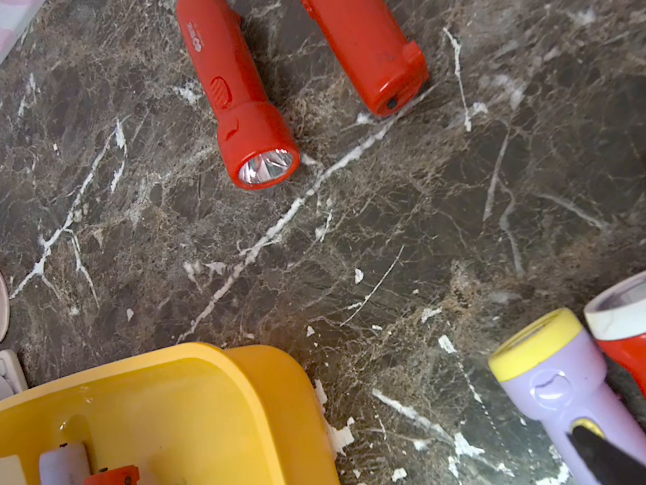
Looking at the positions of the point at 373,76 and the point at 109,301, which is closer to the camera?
the point at 373,76

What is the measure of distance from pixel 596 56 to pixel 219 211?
0.846 feet

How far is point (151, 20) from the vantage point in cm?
38.2

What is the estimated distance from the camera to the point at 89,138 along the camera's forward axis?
0.432 meters

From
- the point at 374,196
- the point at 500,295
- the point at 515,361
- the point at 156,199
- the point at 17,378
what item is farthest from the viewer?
the point at 17,378

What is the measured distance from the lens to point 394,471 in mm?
238

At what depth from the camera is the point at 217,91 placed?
289 mm

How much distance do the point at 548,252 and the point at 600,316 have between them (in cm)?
4.5

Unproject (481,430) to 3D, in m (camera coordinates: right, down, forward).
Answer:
(0.089, 0.098, 0.216)

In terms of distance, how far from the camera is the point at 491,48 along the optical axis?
23.1 centimetres

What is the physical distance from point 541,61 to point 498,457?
7.89 inches

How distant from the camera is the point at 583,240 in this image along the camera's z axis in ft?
0.645

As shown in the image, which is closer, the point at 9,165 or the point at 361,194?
the point at 361,194

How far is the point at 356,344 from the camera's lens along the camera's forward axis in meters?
0.260

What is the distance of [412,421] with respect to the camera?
236 mm

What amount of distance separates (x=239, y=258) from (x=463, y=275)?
16.5 centimetres

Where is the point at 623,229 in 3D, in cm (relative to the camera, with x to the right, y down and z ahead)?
(14.7, -0.6, 18.9)

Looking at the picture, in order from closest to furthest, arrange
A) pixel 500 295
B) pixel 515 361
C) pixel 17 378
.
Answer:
pixel 515 361 < pixel 500 295 < pixel 17 378

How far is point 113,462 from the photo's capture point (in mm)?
388

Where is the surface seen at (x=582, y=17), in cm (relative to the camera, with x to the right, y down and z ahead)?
(13.6, -10.8, 21.4)

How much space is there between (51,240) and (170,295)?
0.181 metres

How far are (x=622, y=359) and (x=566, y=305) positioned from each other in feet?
0.122

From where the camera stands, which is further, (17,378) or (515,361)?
(17,378)
